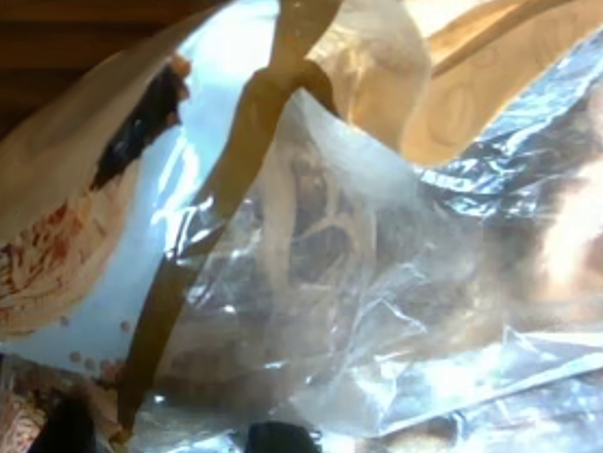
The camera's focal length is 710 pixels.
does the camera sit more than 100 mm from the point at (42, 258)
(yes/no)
no

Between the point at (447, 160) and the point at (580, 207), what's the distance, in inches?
approx. 1.0 in

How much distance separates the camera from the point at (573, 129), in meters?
approx. 0.105 m

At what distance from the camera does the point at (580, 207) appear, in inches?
approx. 4.4 in

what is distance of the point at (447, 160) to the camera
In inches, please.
approx. 3.8 in

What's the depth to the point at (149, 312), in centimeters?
approx. 7.4 cm

